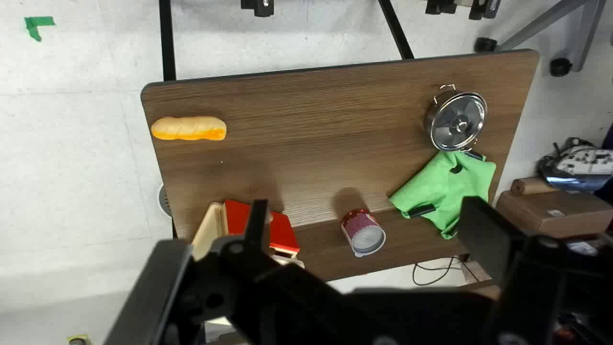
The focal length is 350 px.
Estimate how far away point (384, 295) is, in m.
0.095
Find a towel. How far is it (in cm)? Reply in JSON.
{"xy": [437, 187], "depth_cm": 66.0}
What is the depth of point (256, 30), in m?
1.173
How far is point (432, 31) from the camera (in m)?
1.355
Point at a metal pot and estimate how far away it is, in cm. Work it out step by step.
Position in the image: (458, 109)
Edges: (443, 150), (466, 92)
Size in pixels = sqrt((466 - 443)^2 + (150 - 92)^2) = 62 px
True size ≈ 10.1 cm
Distance from the camera = focal length * true size / size in pixels = 350 * 10.1 / 62 = 57.0 cm
